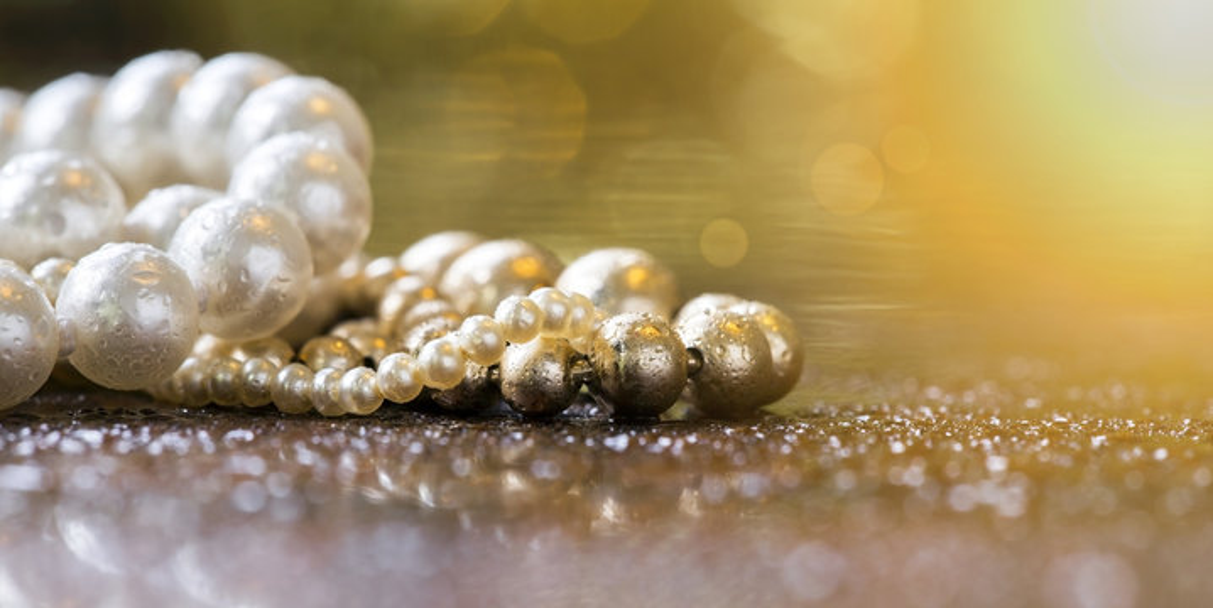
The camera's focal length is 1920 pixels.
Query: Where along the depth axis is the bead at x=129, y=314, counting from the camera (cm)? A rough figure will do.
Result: Roughly 15 cm.
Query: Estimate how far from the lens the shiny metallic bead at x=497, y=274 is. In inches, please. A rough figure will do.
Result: Roughly 7 in.
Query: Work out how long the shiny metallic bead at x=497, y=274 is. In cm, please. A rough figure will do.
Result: Roughly 1 cm.
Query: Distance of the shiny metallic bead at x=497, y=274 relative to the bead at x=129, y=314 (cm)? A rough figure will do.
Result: Roughly 3 cm.
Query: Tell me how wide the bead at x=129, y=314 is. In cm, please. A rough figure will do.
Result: Roughly 1 cm.
